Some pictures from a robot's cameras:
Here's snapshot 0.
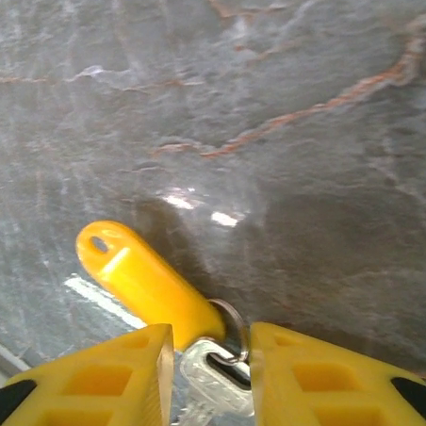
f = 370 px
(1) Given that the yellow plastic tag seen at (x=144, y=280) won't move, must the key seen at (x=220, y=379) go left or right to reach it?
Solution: left
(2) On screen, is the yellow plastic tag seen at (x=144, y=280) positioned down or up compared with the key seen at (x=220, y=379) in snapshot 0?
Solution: up
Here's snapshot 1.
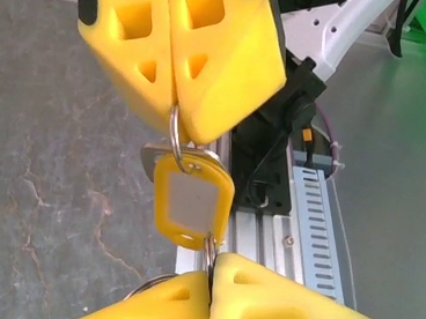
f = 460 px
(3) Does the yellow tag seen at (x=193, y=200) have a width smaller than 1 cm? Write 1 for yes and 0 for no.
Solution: 0
